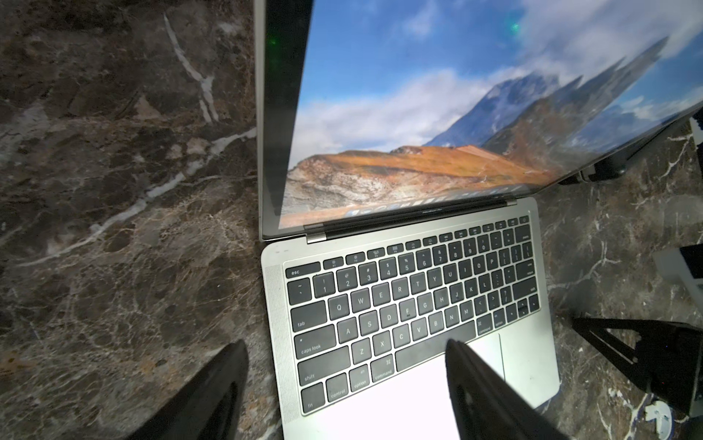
**From the fingertips, how would one move along the gripper's axes to arrive at the silver laptop? Round it.**
3 cm right, 6 cm up and 6 cm forward in the gripper frame.

